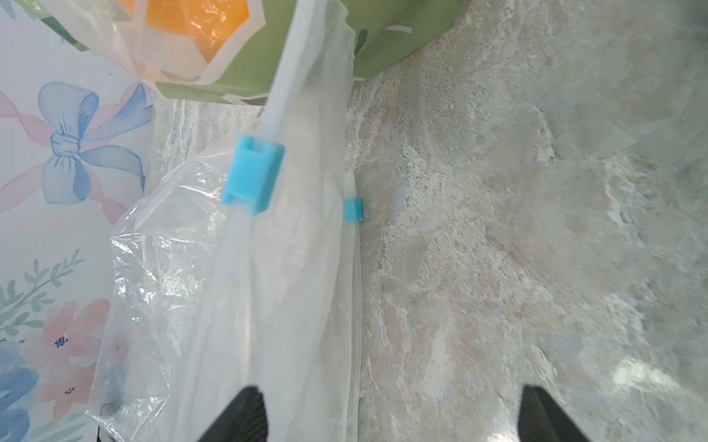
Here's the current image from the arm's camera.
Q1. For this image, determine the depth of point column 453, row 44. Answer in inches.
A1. roughly 8.5 in

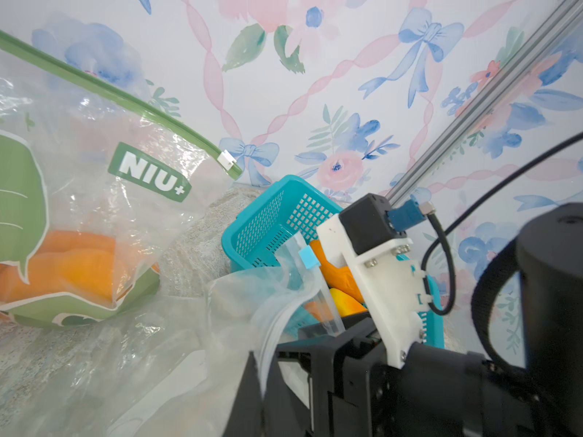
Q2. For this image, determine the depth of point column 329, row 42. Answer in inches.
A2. roughly 18.1 in

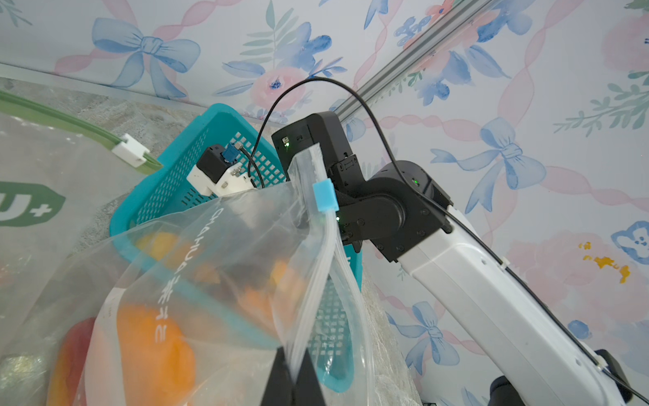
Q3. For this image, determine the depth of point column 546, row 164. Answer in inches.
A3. roughly 22.5 in

